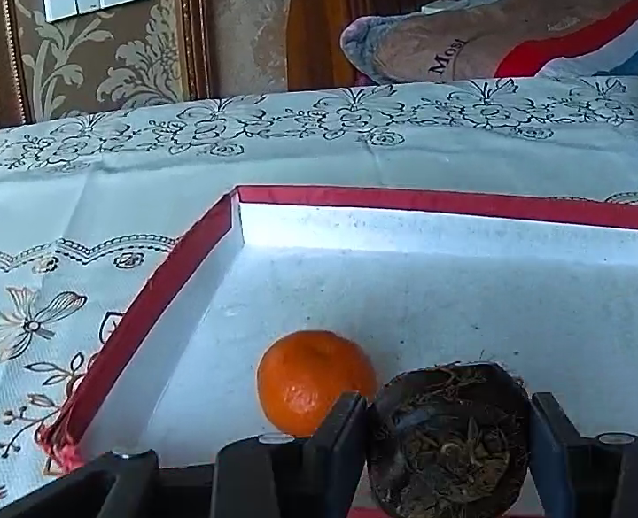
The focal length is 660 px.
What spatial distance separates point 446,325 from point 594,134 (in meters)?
0.29

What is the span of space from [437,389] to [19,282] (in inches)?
11.43

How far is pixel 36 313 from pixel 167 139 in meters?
0.24

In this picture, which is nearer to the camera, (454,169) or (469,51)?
(454,169)

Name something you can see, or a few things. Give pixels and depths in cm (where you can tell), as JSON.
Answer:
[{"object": "dark brown water chestnut", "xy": [447, 461]}, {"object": "red tray", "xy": [505, 202], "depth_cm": 33.0}]

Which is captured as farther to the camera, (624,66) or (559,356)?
(624,66)

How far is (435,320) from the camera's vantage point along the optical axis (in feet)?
0.99

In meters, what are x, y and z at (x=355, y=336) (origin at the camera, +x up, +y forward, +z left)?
(-0.035, 0.295, -0.016)

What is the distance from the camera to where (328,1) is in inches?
45.34

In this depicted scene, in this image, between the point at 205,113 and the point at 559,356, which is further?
the point at 205,113

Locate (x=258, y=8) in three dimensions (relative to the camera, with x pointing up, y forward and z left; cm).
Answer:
(46.3, 117.8, 12.6)

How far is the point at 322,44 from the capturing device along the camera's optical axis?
1196 mm

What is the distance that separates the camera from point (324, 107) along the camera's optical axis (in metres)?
0.57

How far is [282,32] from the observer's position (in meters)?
1.25

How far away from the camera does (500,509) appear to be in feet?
0.45

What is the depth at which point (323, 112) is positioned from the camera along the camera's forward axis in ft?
1.83

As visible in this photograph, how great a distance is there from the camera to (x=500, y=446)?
0.13 metres

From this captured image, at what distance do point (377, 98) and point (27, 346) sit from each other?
389mm
